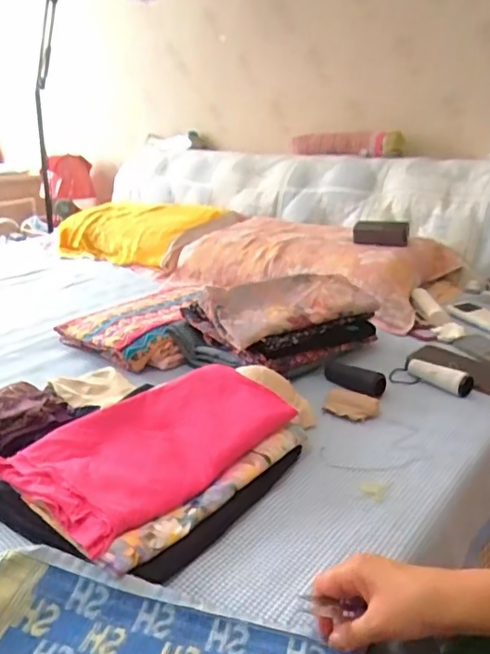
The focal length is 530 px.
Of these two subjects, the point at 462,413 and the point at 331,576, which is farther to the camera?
the point at 462,413

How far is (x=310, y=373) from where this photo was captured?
0.904 metres

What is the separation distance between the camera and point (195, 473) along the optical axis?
2.040ft

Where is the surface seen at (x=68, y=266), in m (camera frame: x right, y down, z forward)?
(-0.556, -0.191, 1.652)

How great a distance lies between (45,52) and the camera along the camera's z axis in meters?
2.182

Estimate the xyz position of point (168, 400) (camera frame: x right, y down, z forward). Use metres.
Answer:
(-0.101, 0.097, 0.693)

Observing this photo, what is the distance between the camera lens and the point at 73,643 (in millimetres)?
446

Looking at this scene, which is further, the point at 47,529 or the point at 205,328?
the point at 205,328

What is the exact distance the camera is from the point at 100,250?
171.3cm

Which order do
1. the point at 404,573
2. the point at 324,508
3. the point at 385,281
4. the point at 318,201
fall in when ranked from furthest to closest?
the point at 318,201, the point at 385,281, the point at 324,508, the point at 404,573

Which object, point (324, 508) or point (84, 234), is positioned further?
point (84, 234)

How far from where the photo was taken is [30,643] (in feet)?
1.444

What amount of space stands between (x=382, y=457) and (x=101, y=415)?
376mm

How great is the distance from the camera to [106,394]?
82.5 centimetres

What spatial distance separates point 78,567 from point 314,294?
613mm

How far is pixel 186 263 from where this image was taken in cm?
143.1

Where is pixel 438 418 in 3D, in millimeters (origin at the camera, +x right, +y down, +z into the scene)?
(291, 137, 789)

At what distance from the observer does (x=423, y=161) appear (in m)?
1.385

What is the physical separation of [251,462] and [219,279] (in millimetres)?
834

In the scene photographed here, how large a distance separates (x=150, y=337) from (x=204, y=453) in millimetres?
346

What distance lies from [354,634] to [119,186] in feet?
7.446

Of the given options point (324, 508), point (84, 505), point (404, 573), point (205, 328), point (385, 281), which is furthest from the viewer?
point (385, 281)

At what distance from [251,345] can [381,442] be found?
0.836 ft
